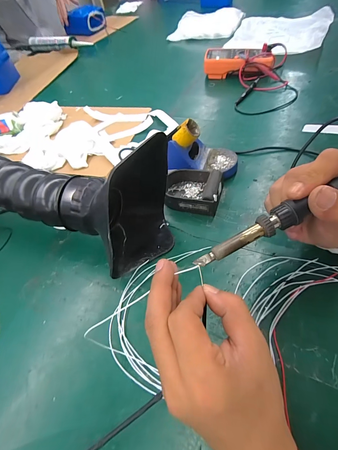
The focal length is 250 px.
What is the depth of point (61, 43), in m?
0.97
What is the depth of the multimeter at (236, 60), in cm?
69.5
